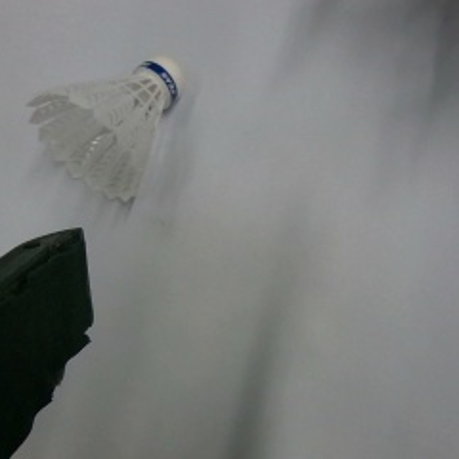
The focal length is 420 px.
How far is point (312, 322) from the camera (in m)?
0.207
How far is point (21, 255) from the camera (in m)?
0.077
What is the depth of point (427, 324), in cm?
20.9
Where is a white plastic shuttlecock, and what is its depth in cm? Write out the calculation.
Location: (98, 117)
Edges: (54, 90), (152, 134)
Apparent size = sqrt((152 - 54)^2 + (134 - 90)^2) = 107 px
True size ≈ 4.8 cm
Distance from the camera = focal length * true size / apparent size = 420 * 4.8 / 107 = 18.8 cm
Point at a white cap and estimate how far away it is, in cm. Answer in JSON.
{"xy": [159, 65], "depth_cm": 21.9}
